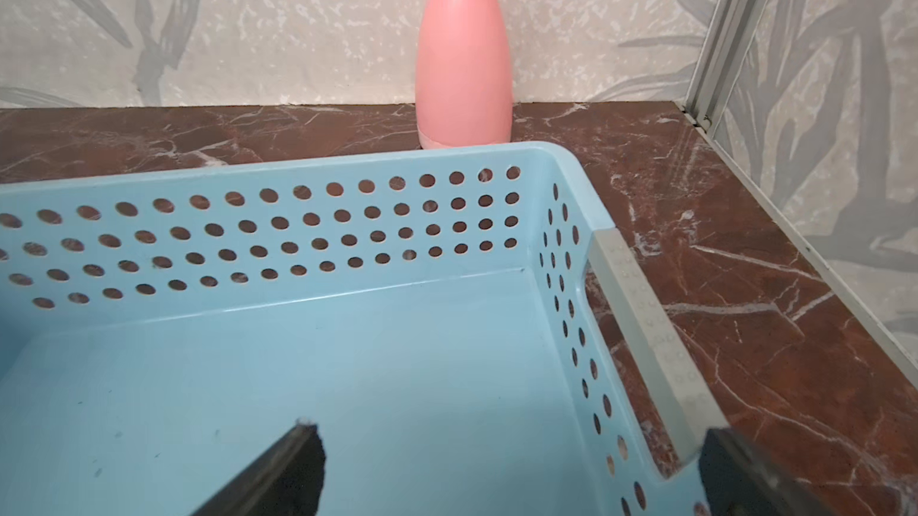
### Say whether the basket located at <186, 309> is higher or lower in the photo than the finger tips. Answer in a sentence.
In the photo, the basket located at <186, 309> appears higher than the finger tips.

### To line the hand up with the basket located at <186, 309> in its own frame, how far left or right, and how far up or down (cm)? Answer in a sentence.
It's 18.3 centimetres to the left and 5.6 centimetres down in the gripper's frame.

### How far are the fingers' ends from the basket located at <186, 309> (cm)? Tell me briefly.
Around 22.3 centimetres, I'd say.

